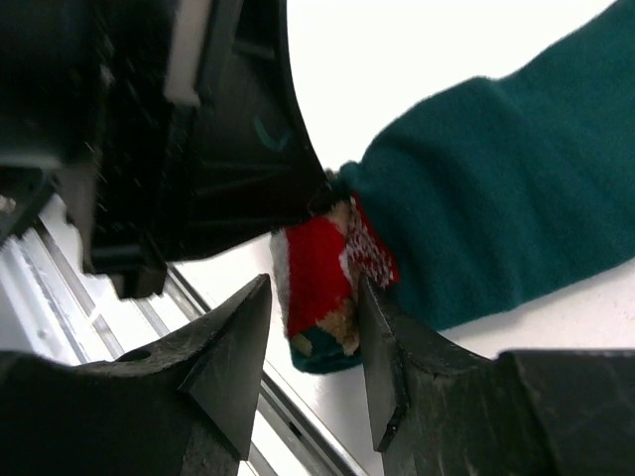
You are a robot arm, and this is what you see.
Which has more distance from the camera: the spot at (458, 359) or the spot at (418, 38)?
spot at (418, 38)
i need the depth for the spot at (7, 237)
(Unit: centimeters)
26.7
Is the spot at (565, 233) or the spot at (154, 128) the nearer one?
spot at (154, 128)
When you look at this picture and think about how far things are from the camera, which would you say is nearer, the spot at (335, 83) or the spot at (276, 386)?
spot at (276, 386)
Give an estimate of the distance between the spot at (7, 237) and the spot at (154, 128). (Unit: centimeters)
26.8
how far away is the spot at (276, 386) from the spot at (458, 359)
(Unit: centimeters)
11.8
